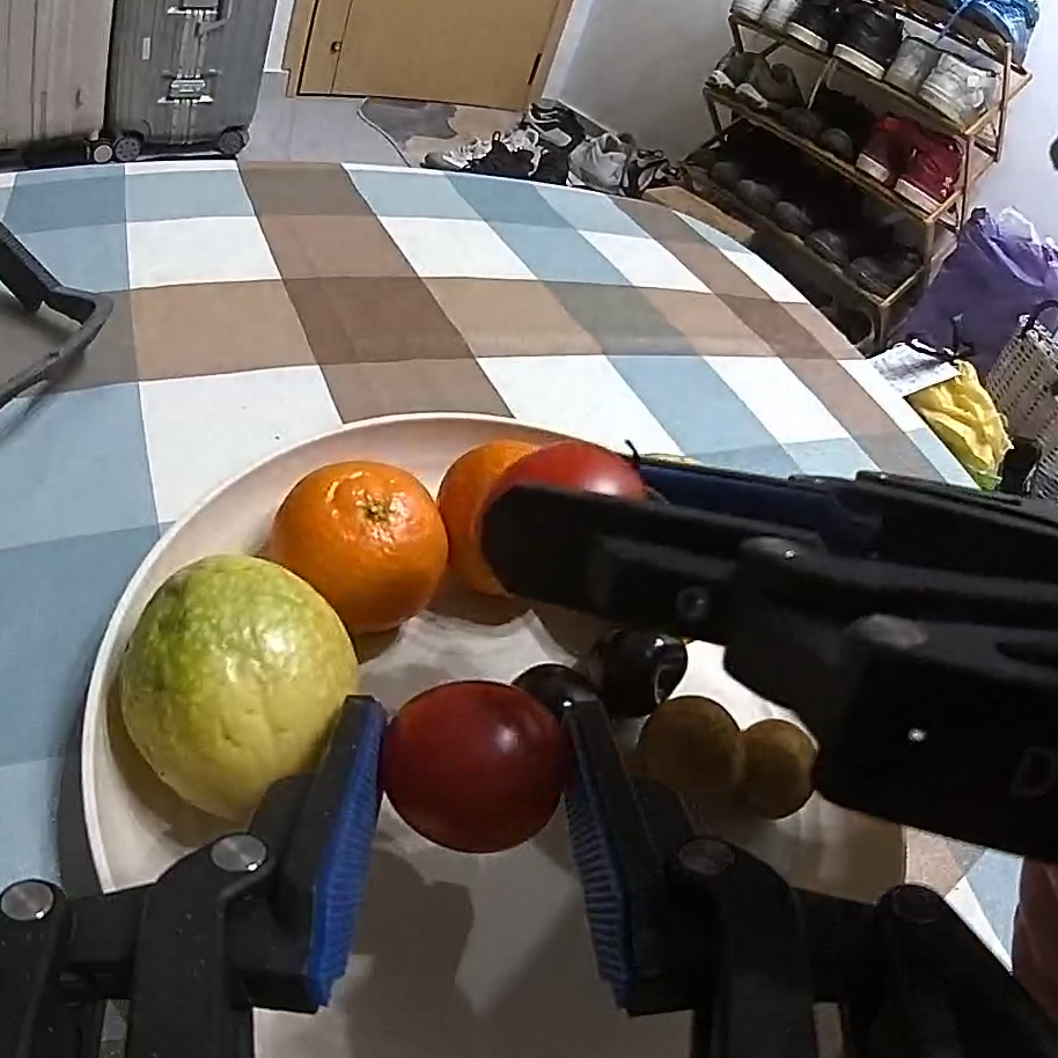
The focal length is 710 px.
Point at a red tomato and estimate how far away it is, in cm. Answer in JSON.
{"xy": [476, 768], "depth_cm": 10.5}
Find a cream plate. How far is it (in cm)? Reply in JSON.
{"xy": [474, 1006], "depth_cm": 12.3}
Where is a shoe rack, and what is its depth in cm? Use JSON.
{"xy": [852, 100], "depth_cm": 119.3}
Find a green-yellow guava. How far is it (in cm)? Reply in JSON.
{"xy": [235, 684], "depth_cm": 11.2}
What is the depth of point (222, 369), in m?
0.23
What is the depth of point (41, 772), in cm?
13.1
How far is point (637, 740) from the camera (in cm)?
16.7
